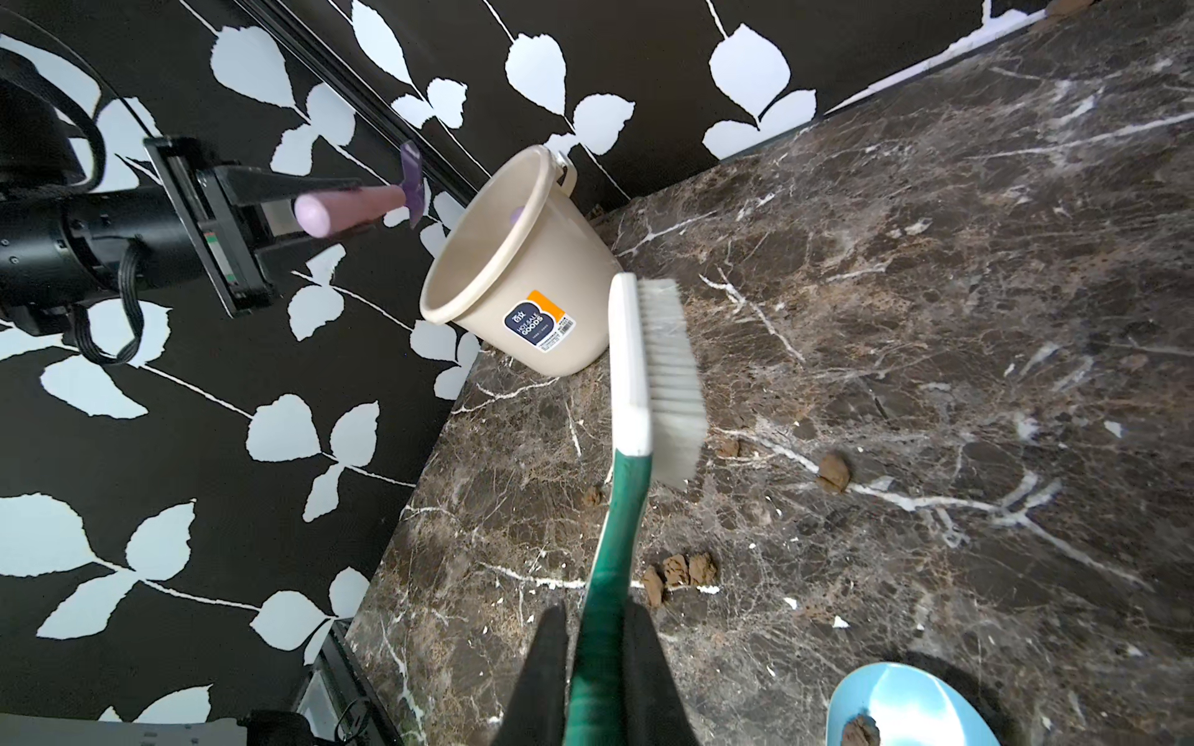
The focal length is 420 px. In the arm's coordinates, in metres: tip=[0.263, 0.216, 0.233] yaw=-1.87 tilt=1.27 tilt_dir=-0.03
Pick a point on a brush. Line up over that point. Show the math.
Brush: at (661, 426)
Where the gripper would land: (593, 621)
Gap right in the picture ≈ 0.020 m
Gap up in the picture ≈ 0.044 m
Picture right, in the arm's axes = (cos(yaw), sin(yaw)) = (cos(-1.87), sin(-1.87)) = (-0.295, -0.956)
Picture up, in the arm's axes = (-sin(yaw), cos(yaw)) = (0.956, -0.295)
Move = gap right × picture right + gap up × picture up = 0.020 × (-0.295, -0.956) + 0.044 × (0.956, -0.295) = (0.036, -0.032) m
Goal = tip + move = (0.263, 0.216) + (0.036, -0.032) = (0.299, 0.184) m
Length of the move = √(0.036² + (-0.032)²) = 0.048 m
Already lined up (within 0.02 m)? 0.048 ≥ 0.02, so no
